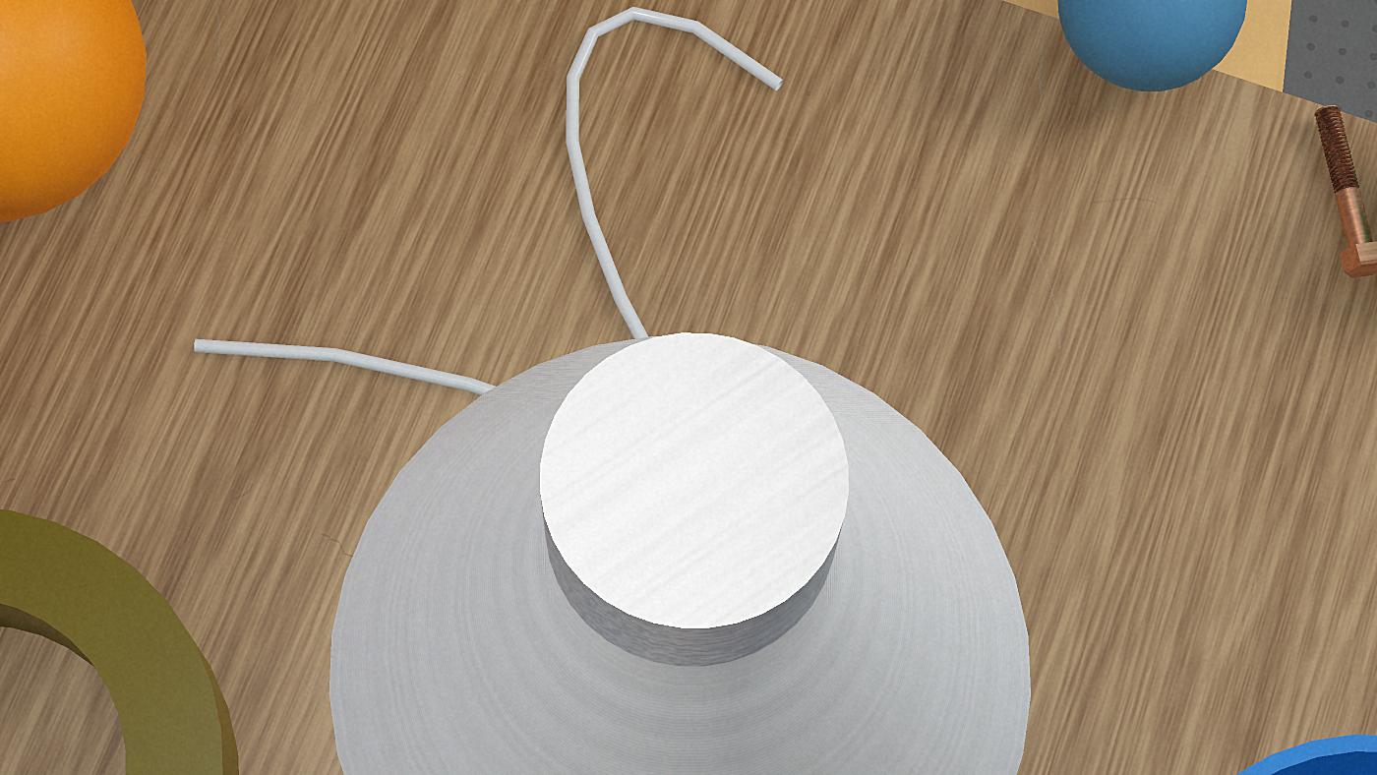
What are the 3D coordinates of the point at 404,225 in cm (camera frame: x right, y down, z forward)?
(-6.5, -3.7, 59.6)

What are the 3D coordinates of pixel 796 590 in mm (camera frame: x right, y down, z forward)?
(10, 19, 248)

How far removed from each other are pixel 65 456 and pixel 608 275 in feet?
0.418

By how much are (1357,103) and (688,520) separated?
1214 mm

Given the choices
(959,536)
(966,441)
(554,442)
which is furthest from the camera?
(966,441)

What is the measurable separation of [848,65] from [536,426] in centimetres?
32.4

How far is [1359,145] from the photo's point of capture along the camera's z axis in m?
0.608

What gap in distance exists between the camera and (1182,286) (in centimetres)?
59.5

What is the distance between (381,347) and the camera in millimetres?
586

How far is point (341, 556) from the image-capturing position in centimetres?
57.0

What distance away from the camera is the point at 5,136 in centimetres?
54.5

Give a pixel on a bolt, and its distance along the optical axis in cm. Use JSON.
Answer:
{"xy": [1347, 195], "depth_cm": 59.5}

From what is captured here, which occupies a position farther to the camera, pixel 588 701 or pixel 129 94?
pixel 129 94

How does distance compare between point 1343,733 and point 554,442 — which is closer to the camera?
point 554,442

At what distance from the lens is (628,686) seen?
0.891 feet

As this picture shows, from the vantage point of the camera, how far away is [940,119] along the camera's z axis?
1.994 ft

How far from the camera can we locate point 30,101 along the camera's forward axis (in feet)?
1.788
